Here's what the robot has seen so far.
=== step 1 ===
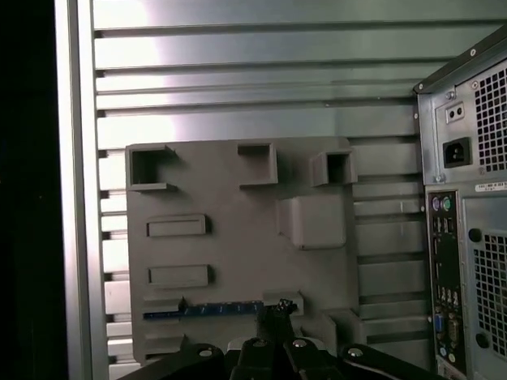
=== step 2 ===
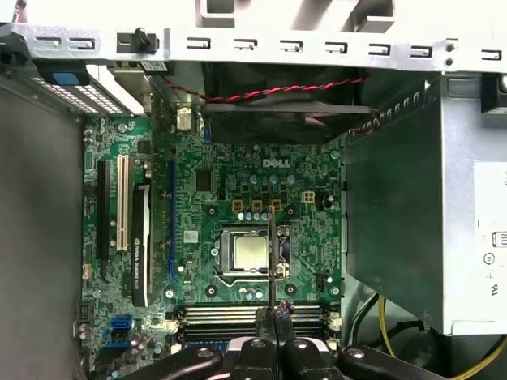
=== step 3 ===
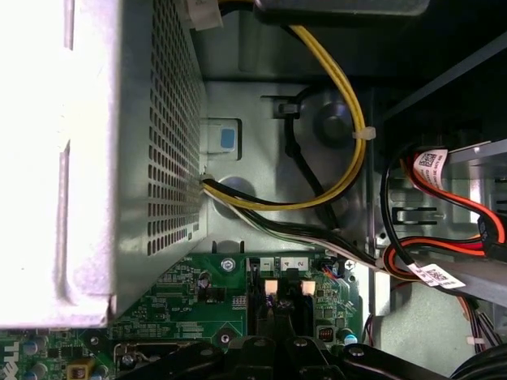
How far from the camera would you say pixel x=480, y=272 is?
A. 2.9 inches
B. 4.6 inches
B.
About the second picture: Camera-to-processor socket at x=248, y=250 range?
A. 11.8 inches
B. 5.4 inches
A.
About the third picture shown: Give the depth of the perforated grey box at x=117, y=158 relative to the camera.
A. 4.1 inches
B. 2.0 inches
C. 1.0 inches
B.
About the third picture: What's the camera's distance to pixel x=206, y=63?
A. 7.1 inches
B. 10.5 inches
A.
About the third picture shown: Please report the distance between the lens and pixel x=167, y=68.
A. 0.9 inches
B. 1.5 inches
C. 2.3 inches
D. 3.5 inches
D.
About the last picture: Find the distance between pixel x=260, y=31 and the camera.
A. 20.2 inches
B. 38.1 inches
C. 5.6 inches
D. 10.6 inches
C.
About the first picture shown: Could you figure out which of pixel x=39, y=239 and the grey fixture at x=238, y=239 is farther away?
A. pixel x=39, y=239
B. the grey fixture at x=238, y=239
A.
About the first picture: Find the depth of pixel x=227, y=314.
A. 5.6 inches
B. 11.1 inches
B.
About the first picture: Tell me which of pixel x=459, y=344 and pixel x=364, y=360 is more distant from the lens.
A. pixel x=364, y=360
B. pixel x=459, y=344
B.
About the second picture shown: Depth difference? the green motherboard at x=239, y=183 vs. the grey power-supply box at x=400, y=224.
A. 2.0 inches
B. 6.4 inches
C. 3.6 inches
C.
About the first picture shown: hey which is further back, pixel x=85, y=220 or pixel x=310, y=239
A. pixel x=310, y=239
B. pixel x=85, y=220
B.
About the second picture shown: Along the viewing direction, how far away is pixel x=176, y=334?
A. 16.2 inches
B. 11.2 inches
B.
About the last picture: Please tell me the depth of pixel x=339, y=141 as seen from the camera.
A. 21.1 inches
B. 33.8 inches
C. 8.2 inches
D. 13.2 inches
C.
